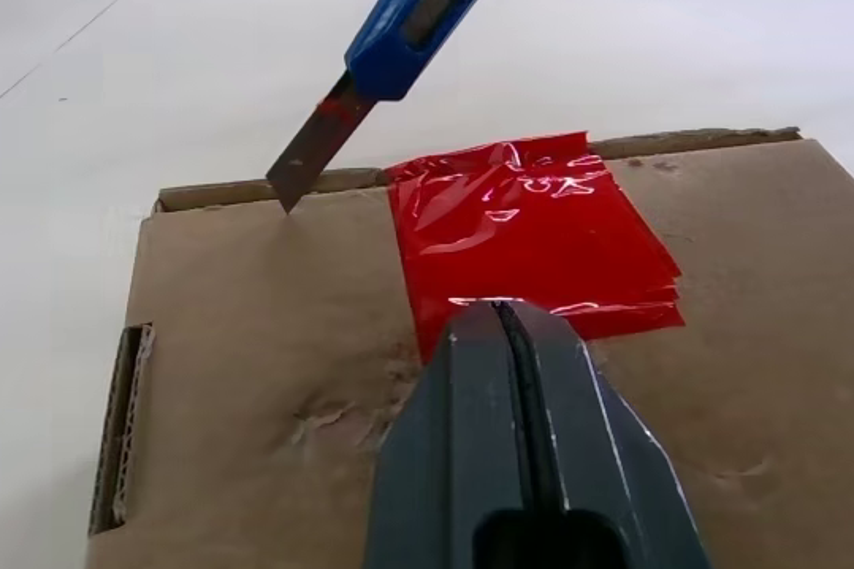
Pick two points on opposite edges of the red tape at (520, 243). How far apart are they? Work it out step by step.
Actual span ≈ 5.1 cm
Edge pixels: (401, 261), (647, 226)
Span in pixels = √((647 - 401)² + (261 - 226)²) = 248 px
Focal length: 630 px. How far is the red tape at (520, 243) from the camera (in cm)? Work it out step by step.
Distance from the camera = focal length × actual span / span in pixels = 630 × 5.1 / 248 = 13.0 cm
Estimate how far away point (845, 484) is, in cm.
9.4
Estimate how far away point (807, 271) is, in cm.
12.4
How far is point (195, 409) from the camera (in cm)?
9.9
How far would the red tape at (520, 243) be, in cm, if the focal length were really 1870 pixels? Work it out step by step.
Distance from the camera = focal length × actual span / span in pixels = 1870 × 5.1 / 248 = 38.5 cm
